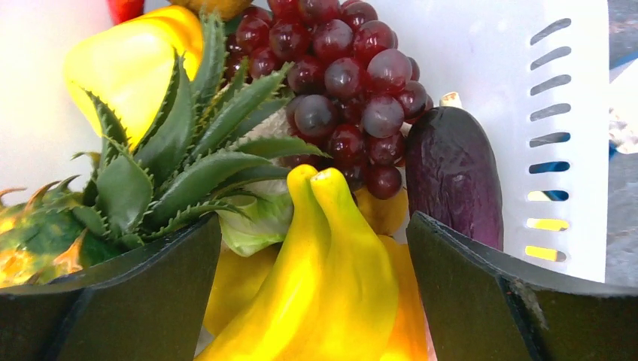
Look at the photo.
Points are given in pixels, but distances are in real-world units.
distance point (x=231, y=150) to point (x=302, y=310)	67 mm
camera depth of point (x=314, y=92)	169 mm
further back: point (x=150, y=246) or point (x=575, y=241)	point (x=575, y=241)
